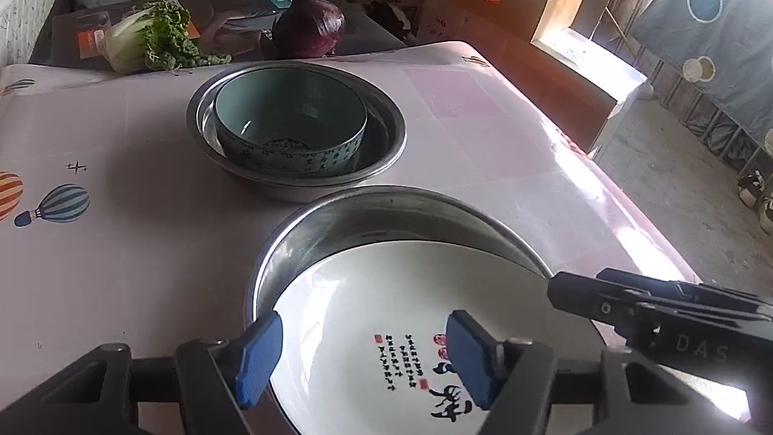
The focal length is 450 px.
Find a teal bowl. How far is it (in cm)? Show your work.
Location: (291, 128)
Opposite edges: (213, 109), (363, 129)
Apparent size = √((363 - 213)² + (129 - 109)²) = 151 px
Actual size ≈ 11.3 cm
Distance from the camera = focal length · actual size / apparent size = 450 · 11.3 / 151 = 33.7 cm
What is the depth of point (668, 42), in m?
1.902
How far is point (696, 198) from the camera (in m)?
1.469
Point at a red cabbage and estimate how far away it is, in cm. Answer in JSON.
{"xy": [310, 31], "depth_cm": 55.2}
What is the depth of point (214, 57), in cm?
50.8
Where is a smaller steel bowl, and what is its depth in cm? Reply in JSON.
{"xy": [385, 116], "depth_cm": 36.3}
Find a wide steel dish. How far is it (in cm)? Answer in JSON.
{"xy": [301, 235], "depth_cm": 26.9}
